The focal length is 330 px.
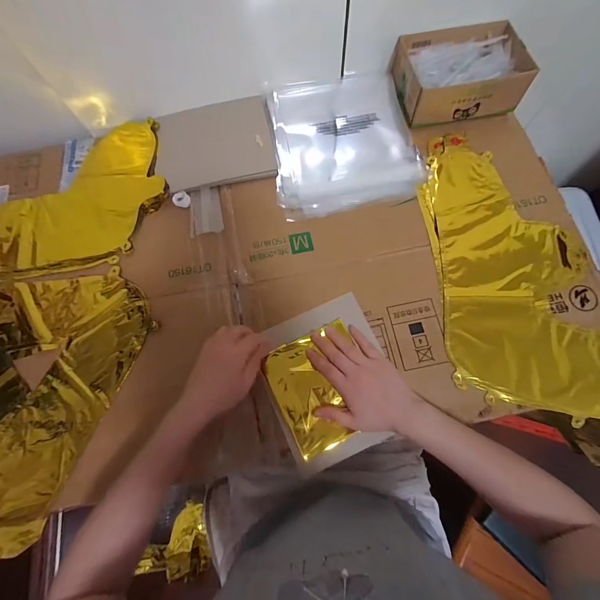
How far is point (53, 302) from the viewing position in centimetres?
48.1

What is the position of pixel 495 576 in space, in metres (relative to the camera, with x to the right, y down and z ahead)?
(0.383, 0.540, 0.641)

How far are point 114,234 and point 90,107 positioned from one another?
226 mm

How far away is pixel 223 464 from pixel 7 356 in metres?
0.337

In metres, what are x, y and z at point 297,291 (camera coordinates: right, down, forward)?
(-0.004, -0.013, 0.476)

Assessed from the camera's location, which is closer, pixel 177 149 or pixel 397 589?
pixel 397 589

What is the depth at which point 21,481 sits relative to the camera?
416mm

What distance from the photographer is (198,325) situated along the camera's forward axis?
457 mm

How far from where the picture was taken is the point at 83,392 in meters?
0.439

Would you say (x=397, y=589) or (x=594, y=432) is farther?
(x=594, y=432)

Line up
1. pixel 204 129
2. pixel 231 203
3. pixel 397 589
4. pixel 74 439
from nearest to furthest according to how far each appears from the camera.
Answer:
pixel 397 589, pixel 74 439, pixel 231 203, pixel 204 129

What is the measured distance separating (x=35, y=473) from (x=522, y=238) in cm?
74.3

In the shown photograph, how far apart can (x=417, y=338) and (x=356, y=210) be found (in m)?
0.215

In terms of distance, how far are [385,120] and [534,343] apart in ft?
1.533

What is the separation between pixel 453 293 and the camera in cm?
46.4

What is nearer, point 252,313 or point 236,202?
point 252,313

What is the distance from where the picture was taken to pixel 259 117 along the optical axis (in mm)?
596

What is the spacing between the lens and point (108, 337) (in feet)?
1.505

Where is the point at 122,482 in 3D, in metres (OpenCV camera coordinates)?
(-0.175, 0.181, 0.324)

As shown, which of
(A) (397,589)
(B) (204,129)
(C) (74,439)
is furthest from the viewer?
(B) (204,129)

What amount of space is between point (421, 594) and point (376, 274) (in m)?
0.350

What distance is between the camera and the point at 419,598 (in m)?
0.250

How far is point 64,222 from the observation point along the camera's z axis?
0.516 m
